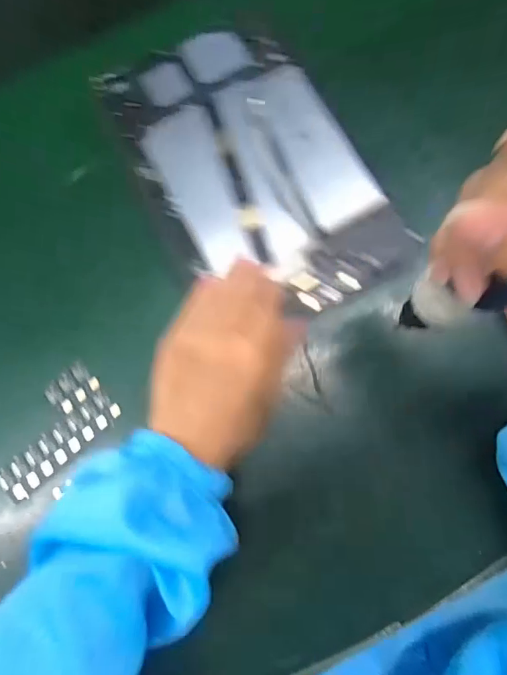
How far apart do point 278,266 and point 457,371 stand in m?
0.146

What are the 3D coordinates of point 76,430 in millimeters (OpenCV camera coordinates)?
(-123, 65, 313)

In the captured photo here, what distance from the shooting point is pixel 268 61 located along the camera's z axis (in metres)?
0.340

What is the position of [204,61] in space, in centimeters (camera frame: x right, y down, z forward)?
(-3.7, -20.9, 34.1)

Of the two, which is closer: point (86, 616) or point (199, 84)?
point (86, 616)

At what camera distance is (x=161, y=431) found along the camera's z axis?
0.263 m

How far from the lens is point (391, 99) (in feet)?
1.137

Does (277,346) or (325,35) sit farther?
(325,35)

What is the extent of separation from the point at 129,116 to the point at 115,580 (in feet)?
1.010

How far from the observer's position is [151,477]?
23.4 centimetres

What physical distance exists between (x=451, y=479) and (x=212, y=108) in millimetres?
328

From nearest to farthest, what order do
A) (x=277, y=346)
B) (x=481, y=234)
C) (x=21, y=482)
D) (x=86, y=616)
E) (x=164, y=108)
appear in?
(x=481, y=234), (x=86, y=616), (x=277, y=346), (x=21, y=482), (x=164, y=108)

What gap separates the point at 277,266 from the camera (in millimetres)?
312

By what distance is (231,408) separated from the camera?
0.251 meters

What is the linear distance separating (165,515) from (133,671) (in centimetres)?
8.6

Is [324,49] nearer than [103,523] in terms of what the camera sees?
No

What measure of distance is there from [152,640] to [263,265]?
0.765 ft

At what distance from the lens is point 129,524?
0.217 metres

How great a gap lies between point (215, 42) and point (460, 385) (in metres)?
0.314

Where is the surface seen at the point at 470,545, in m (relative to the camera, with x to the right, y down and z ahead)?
(0.154, 0.147, 0.319)

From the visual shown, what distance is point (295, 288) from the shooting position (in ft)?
1.013

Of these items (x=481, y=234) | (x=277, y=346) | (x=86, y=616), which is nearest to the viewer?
(x=481, y=234)

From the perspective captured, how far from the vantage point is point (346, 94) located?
361 millimetres
